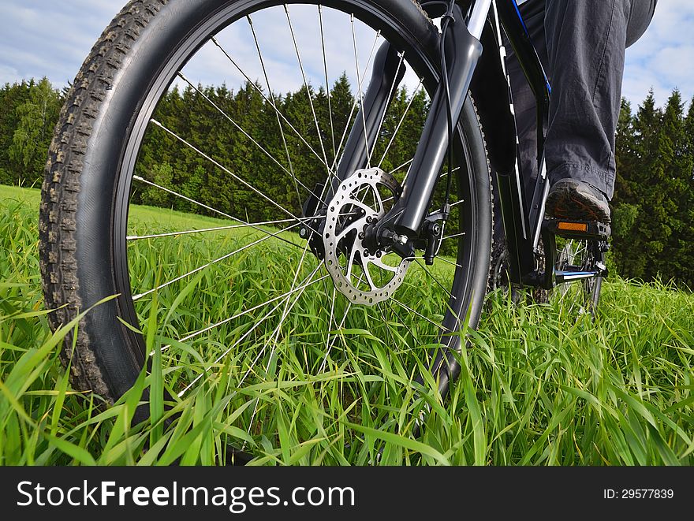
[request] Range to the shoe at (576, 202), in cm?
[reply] It's 83.1 centimetres away.
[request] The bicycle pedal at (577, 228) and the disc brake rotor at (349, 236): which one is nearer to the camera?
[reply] That's the disc brake rotor.
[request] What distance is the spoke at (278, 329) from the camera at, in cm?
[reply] The spoke at (278, 329) sits about 70.4 centimetres away.
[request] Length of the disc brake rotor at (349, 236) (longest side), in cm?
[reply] Maybe 16.6 centimetres.
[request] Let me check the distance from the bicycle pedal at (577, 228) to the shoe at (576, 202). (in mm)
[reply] That's roughly 66 millimetres.
